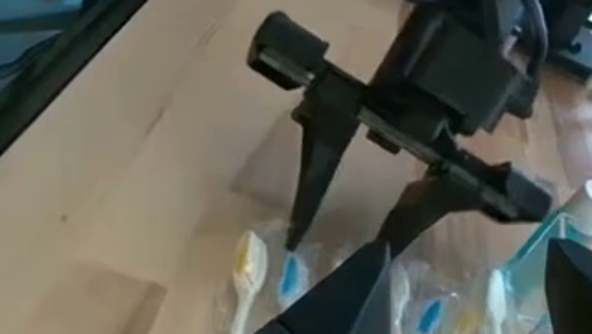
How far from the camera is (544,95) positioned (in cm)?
55.0

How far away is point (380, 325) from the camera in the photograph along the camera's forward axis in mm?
89

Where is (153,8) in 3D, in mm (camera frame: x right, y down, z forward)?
(-94, -109, 436)

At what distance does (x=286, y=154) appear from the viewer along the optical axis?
371 millimetres

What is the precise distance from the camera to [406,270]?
328 millimetres

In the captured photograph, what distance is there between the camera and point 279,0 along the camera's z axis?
503mm

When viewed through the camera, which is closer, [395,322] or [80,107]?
[395,322]

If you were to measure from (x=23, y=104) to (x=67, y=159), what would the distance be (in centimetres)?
4.2

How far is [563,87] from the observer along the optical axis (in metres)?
0.579

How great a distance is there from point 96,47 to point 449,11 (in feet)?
0.726

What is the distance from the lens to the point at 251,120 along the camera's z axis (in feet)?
1.254

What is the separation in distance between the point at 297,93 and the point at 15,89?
0.537ft

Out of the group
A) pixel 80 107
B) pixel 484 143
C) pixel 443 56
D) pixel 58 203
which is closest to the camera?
pixel 443 56

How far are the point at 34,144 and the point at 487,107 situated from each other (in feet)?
0.719

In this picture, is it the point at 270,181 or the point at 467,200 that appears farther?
the point at 270,181

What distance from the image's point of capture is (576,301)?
8.2cm

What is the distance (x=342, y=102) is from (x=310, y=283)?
0.091m

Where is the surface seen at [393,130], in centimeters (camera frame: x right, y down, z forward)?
(5.0, -1.9, 30.1)

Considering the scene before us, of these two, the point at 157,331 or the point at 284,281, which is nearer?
the point at 157,331

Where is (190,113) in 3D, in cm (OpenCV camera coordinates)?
(-5.9, -3.2, 37.0)

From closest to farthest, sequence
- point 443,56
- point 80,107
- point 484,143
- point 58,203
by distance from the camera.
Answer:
point 443,56 < point 58,203 < point 80,107 < point 484,143

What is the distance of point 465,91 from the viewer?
269 mm

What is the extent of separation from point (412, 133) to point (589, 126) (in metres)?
0.331
